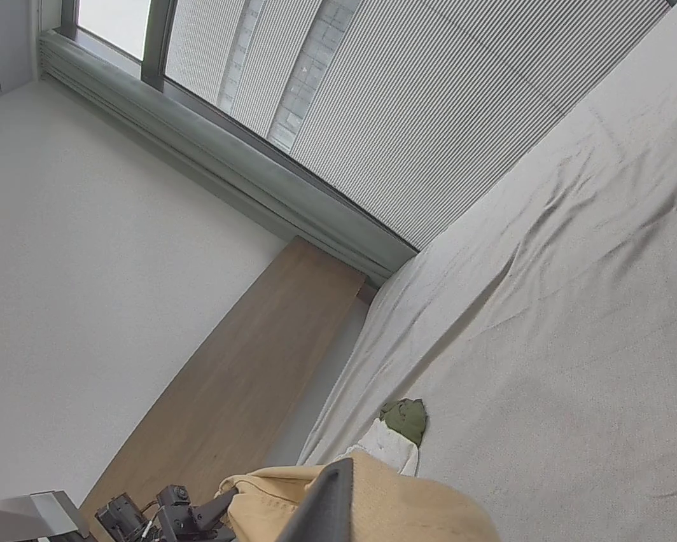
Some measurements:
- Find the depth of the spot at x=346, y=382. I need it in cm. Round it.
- 104 cm, roughly.
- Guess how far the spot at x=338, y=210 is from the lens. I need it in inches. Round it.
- 55 in.
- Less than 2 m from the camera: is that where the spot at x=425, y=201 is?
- yes
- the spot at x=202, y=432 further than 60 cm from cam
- yes
